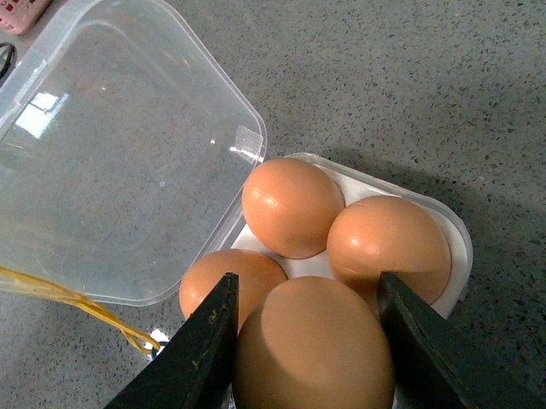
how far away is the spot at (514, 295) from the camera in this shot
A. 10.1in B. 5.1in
B.
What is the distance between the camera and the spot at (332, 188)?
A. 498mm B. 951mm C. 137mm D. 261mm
C.
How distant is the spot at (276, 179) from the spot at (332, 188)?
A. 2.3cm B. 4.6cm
A.
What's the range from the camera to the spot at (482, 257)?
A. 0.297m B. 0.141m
B.
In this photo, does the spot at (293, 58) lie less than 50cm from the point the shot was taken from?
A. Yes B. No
A.
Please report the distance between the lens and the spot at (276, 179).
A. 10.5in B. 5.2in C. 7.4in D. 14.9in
B.
